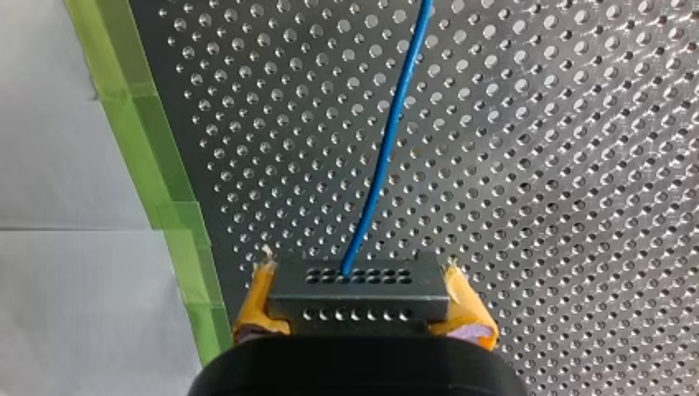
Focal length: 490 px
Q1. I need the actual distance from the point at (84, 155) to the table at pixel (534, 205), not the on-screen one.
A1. Roughly 37.9 centimetres.

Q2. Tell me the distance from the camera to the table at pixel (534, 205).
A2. Roughly 39.8 centimetres.

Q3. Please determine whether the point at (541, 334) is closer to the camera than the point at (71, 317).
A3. Yep.

